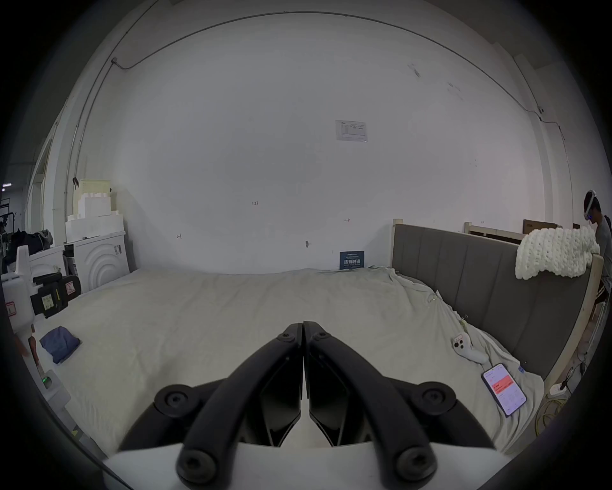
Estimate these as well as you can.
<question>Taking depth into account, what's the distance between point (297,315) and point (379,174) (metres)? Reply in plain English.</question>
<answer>The real-world distance between point (297,315) and point (379,174) is approximately 1.057 metres.</answer>
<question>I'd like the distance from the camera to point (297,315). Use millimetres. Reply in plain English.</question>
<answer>Seen from the camera, point (297,315) lies at a depth of 638 millimetres.</answer>
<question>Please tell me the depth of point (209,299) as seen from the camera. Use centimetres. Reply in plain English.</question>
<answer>The distance from the camera to point (209,299) is 74.4 centimetres.</answer>
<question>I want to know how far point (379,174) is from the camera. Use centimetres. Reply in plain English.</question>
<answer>The distance from the camera to point (379,174) is 113.7 centimetres.</answer>
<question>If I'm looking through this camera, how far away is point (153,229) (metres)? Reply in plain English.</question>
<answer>Seen from the camera, point (153,229) lies at a depth of 1.148 metres.</answer>
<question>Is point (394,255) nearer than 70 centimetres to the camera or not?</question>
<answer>No</answer>
